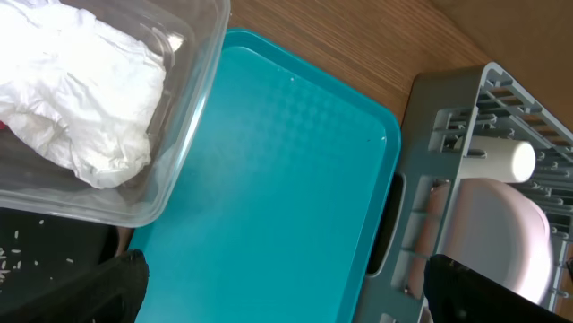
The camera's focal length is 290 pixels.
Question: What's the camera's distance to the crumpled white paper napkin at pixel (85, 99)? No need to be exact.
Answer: 9 in from the camera.

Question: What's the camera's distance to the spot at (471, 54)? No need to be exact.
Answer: 20 in from the camera.

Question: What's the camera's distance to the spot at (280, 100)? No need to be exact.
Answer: 14 in from the camera.

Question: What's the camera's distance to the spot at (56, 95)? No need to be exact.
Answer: 9 in from the camera.

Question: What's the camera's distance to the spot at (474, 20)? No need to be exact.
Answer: 19 in from the camera.

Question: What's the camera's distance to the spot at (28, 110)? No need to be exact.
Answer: 9 in from the camera.

